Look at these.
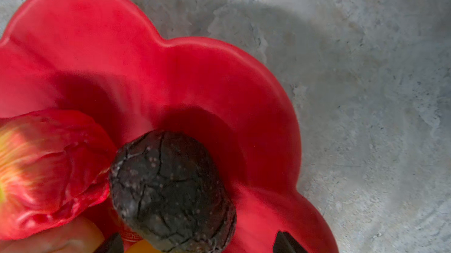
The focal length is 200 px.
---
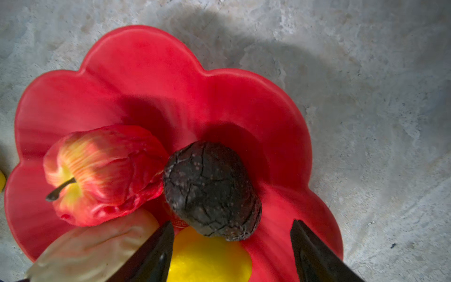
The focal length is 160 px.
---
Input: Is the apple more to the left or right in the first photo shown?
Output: Left
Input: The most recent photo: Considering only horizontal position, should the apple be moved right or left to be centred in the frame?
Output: Right
